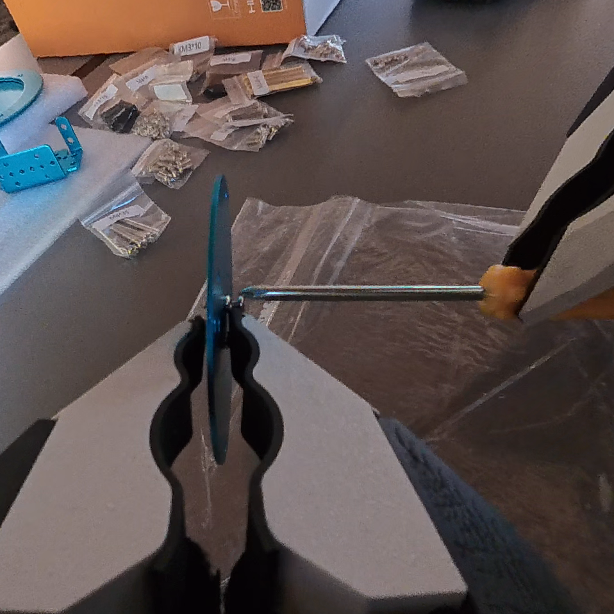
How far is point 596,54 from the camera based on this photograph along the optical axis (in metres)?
0.338

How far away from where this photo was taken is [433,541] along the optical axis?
0.239 feet

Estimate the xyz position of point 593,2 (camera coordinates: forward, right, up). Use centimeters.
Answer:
(37.8, 16.7, 18.1)

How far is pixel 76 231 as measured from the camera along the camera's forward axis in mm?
298

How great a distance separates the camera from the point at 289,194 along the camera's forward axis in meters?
0.291

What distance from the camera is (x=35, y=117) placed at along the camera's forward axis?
14.88 inches

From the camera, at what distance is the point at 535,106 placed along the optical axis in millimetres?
312

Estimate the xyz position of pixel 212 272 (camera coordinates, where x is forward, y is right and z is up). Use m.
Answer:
(0.121, -0.024, 0.007)

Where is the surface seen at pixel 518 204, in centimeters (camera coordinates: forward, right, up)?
(26.2, 9.1, 4.3)

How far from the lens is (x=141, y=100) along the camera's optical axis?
0.372m

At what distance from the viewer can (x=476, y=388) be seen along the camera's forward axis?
7.76 inches

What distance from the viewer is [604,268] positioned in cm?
15.4
